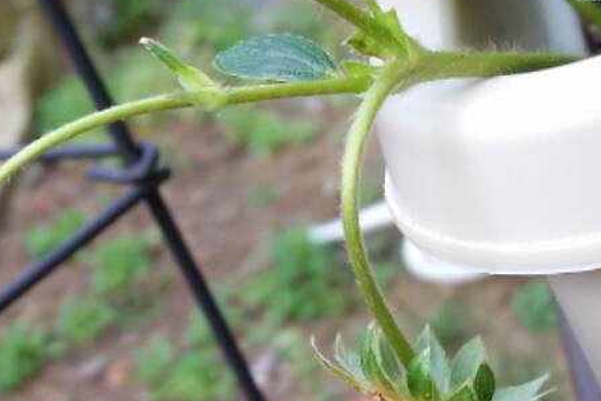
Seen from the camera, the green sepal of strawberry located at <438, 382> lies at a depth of 24.0 centimeters.
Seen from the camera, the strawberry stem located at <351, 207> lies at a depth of 22.4 centimeters.
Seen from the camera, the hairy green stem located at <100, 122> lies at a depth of 22.5 centimeters.
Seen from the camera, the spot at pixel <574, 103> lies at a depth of 21.8 centimeters.
